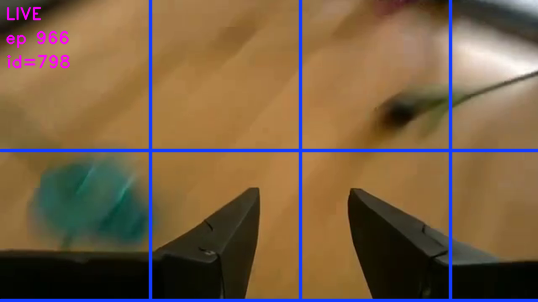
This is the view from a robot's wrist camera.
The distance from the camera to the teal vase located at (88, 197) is 19.7 centimetres.
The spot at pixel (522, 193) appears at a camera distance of 31.0 centimetres.
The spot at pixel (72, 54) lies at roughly 37.6 centimetres from the camera.
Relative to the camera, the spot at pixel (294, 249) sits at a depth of 26.6 centimetres.
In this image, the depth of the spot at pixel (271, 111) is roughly 34.7 centimetres.
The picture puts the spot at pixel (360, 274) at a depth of 7.8 centimetres.
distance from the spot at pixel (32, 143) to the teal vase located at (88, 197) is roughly 18.1 centimetres
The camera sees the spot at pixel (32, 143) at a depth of 30.6 centimetres.
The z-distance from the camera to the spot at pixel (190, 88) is 35.9 centimetres.
